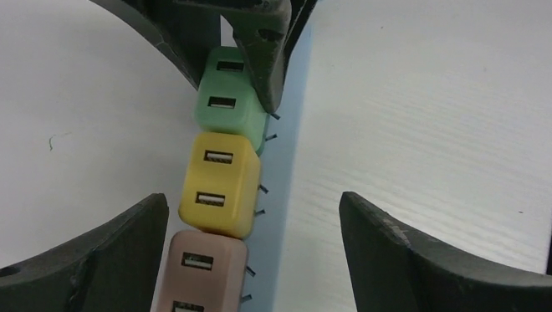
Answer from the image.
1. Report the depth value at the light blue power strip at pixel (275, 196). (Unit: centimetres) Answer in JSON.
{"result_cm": 22}
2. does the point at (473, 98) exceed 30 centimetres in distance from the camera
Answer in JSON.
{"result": false}
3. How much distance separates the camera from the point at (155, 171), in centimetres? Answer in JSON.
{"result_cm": 22}
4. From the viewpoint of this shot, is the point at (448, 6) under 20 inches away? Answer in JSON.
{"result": true}
